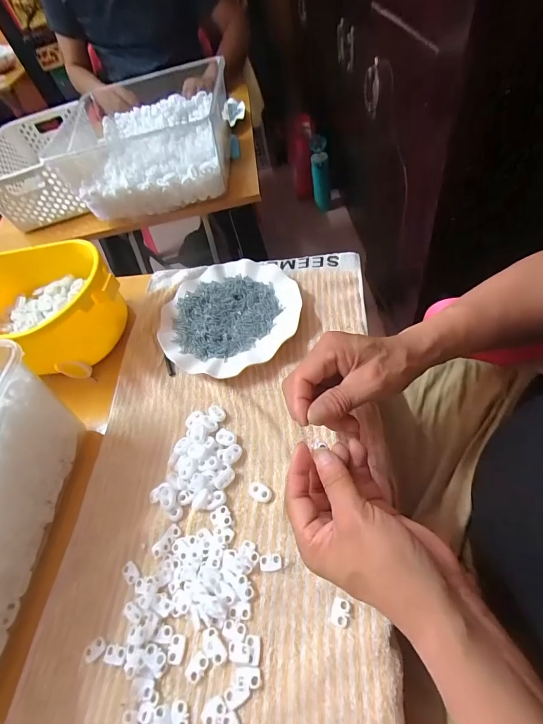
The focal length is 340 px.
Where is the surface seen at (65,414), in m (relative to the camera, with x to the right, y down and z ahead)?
(-0.219, 0.056, 0.366)

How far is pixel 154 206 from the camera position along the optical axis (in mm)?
640

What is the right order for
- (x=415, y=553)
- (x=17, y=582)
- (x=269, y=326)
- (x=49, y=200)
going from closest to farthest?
1. (x=415, y=553)
2. (x=17, y=582)
3. (x=269, y=326)
4. (x=49, y=200)

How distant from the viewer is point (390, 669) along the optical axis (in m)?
0.24

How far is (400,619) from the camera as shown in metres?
0.20

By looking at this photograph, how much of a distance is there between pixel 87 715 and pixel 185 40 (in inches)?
55.35

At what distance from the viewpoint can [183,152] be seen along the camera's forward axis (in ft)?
2.06

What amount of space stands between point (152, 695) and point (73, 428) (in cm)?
24.9

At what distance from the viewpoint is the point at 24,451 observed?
317 mm

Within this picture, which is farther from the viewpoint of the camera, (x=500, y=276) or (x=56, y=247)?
(x=56, y=247)

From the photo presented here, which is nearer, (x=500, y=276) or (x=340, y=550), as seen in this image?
(x=340, y=550)

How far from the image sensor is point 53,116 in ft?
2.61

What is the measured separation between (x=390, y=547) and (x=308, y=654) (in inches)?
4.80

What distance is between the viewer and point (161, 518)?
332 mm

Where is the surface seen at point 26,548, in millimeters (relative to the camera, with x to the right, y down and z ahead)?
(-226, 172, 317)

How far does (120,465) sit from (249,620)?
0.20 meters

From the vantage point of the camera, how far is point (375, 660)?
24.7cm

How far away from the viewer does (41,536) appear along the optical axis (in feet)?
1.09

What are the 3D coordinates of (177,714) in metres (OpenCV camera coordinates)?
(-0.069, 0.258, 0.252)

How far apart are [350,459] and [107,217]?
25.03 inches

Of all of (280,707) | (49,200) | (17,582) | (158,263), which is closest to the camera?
(280,707)

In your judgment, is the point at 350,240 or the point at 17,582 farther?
the point at 350,240

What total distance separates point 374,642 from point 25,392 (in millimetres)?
352
